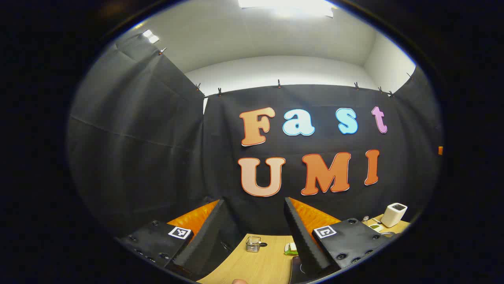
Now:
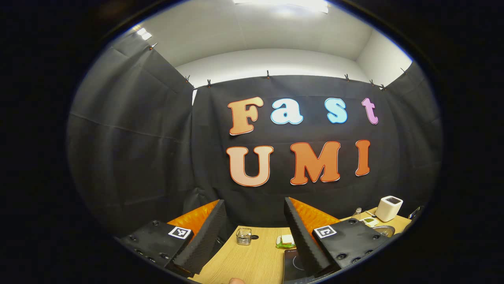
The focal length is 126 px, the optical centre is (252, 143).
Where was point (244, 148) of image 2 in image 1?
[256, 159]
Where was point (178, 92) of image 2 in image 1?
[188, 100]
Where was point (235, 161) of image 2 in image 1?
[246, 172]
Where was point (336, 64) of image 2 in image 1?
[345, 71]
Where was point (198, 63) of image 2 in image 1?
[208, 70]
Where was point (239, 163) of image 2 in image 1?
[251, 174]
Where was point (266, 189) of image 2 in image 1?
[277, 199]
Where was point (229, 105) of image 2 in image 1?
[241, 116]
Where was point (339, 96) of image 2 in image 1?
[350, 106]
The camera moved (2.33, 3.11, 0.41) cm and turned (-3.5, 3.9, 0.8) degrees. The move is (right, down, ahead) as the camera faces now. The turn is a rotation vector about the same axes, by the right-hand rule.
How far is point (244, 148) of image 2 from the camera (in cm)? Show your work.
Same point in image 1: (256, 159)
Lens distortion: small
Without the rotation = (256, 159) rotated by (3.5, -3.9, -0.8) degrees = (248, 151)
Shift in x = 248 − 244 = 4 px, too small to triangulate
Depth ≈ 82.4 cm
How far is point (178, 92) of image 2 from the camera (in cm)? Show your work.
Same point in image 1: (188, 100)
Lens distortion: too large to triangulate
Depth ≈ 74.9 cm
